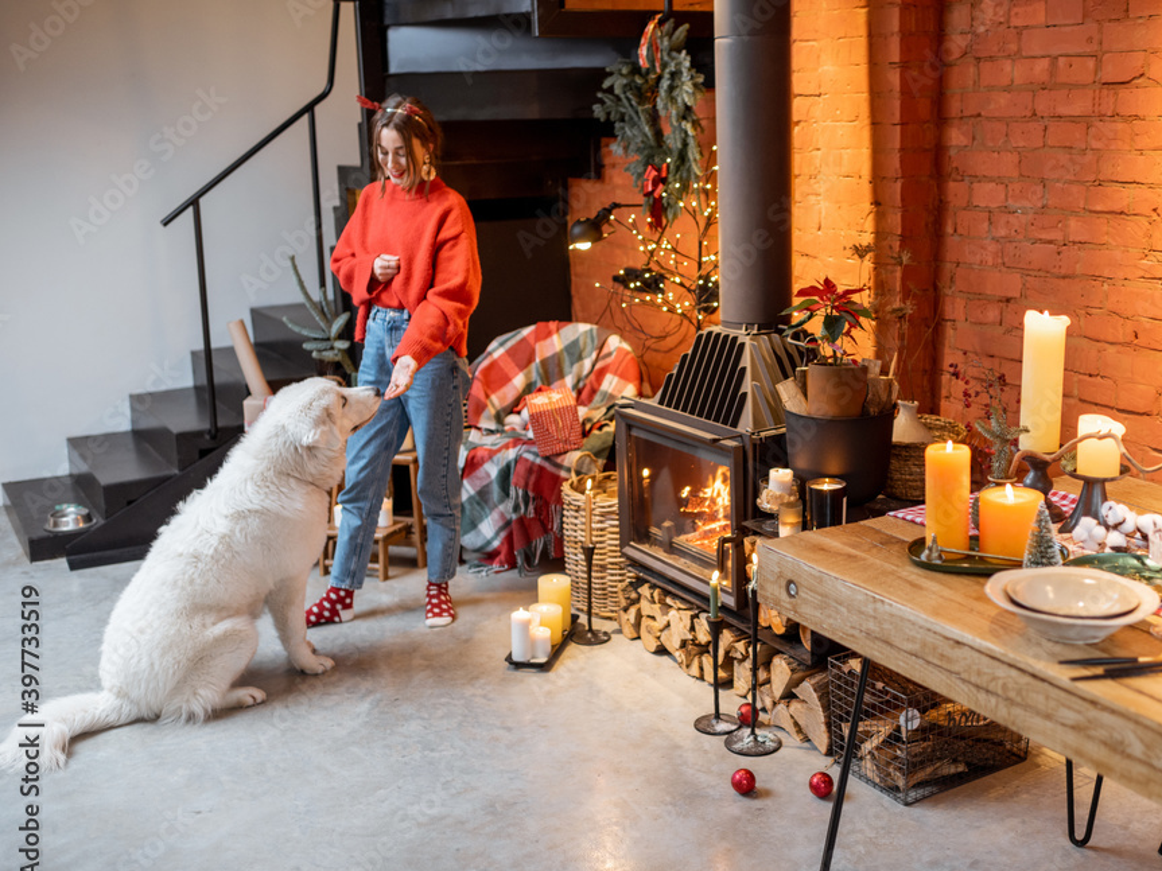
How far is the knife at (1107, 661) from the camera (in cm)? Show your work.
Edges: (1058, 660), (1155, 660)
Real span across the line of sight ~ 12.6 cm
Span in the image = 1155 - 1058 = 97 px
Focal length ~ 1170 px
Distance from the camera = focal length * real span / span in the image = 1170 * 12.6 / 97 = 152.0 cm
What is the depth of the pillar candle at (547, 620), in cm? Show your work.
Edges: (532, 603), (560, 643)
Real span across the line of sight ~ 14.2 cm
Span in the image = sqrt((560 - 532)**2 + (643 - 603)**2) = 49 px
Distance from the camera = focal length * real span / span in the image = 1170 * 14.2 / 49 = 339.1 cm
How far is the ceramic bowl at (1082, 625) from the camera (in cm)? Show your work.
Edges: (984, 590), (1159, 605)
Real span across the line of sight ~ 24.1 cm
Span in the image = sqrt((1159 - 984)**2 + (605 - 590)**2) = 176 px
Distance from the camera = focal length * real span / span in the image = 1170 * 24.1 / 176 = 160.2 cm
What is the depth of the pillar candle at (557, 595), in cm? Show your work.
Edges: (565, 574), (565, 630)
Real span across the line of sight ~ 17.2 cm
Span in the image = 630 - 574 = 56 px
Distance from the camera = focal length * real span / span in the image = 1170 * 17.2 / 56 = 359.4 cm
